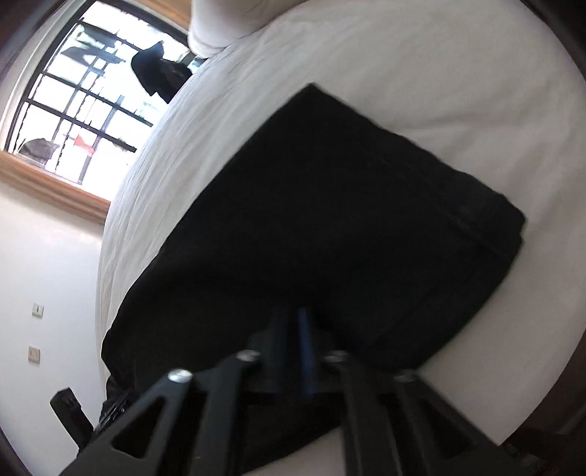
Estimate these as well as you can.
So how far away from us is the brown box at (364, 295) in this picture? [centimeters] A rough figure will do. I can't spot any brown box.
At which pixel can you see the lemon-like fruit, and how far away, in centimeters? I don't see a lemon-like fruit.
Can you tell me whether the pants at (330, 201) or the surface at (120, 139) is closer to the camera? the pants at (330, 201)
